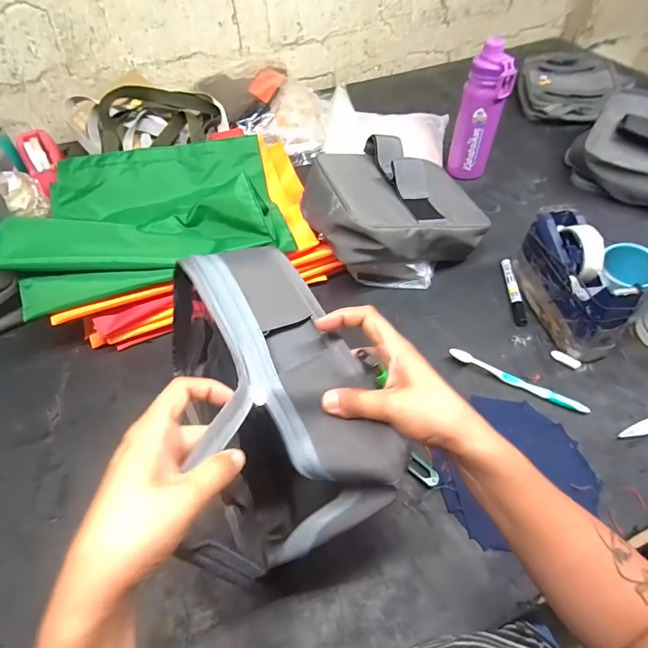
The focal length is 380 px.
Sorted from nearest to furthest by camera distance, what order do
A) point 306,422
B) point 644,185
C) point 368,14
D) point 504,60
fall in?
point 306,422 < point 504,60 < point 644,185 < point 368,14

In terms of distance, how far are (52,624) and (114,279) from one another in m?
0.450

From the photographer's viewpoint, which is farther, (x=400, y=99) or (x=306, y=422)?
(x=400, y=99)

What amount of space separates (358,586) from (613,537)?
0.234 m

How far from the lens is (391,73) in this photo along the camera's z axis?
3.861ft

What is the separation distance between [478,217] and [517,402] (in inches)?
12.17

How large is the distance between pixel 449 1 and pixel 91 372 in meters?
1.333

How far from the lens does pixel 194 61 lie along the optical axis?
99.2 centimetres

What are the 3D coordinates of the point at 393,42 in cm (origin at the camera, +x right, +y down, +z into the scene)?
(20.0, -81.7, 111.6)

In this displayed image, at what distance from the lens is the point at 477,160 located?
774mm

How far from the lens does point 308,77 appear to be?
1.107 meters

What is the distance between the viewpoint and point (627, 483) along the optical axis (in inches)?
17.14

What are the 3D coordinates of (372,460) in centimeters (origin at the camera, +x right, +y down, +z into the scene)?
(3.6, 10.0, 28.3)

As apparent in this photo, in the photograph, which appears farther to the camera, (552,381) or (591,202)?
(591,202)

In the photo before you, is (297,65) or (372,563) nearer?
(372,563)

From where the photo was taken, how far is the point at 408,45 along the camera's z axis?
45.07 inches

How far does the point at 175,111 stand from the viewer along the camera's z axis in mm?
801

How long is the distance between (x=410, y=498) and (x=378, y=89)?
1125mm

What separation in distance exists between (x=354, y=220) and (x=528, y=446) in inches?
14.44

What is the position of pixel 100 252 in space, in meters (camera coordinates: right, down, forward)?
(-0.315, -0.101, 0.544)

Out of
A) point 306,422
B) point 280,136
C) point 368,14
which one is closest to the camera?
point 306,422

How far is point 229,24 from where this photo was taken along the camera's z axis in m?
0.968

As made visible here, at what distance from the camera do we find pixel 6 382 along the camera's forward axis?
55.8 centimetres
